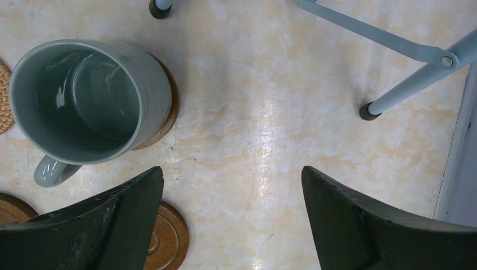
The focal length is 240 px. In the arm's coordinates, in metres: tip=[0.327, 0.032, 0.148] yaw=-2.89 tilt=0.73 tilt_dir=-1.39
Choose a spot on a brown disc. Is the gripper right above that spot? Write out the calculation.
Brown disc: pixel (169, 239)
Spot straight below the gripper: (227, 137)
Offset right in the image ≈ -0.071 m
Offset up in the image ≈ -0.122 m
Image right, in the arm's axes = (cos(yaw), sin(yaw)) = (cos(-2.89), sin(-2.89)) = (-0.969, -0.249)
Image up, in the arm's axes = (-sin(yaw), cos(yaw)) = (0.249, -0.969)
Move = offset right * image right + offset up * image up = -0.071 * (-0.969, -0.249) + (-0.122) * (0.249, -0.969) = (0.038, 0.136) m
New position = tip + move = (0.327, 0.032) + (0.038, 0.136) = (0.365, 0.168) m
Length of the move = sqrt(0.038^2 + 0.136^2) = 0.141 m
Lined up (within 0.02 m)? 0.141 >= 0.02, so no
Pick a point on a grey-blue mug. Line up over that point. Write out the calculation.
Grey-blue mug: pixel (91, 97)
Spot straight below the gripper: (227, 137)
Offset right in the image ≈ -0.139 m
Offset up in the image ≈ 0.045 m
Image right, in the arm's axes = (cos(yaw), sin(yaw)) = (cos(-2.89), sin(-2.89)) = (-0.969, -0.249)
Image up, in the arm's axes = (-sin(yaw), cos(yaw)) = (0.249, -0.969)
Move = offset right * image right + offset up * image up = -0.139 * (-0.969, -0.249) + 0.045 * (0.249, -0.969) = (0.146, -0.009) m
New position = tip + move = (0.327, 0.032) + (0.146, -0.009) = (0.473, 0.023) m
Length of the move = sqrt(0.146^2 + (-0.009)^2) = 0.146 m
Lined up before moving (within 0.02 m)? 0.146 >= 0.02, so no
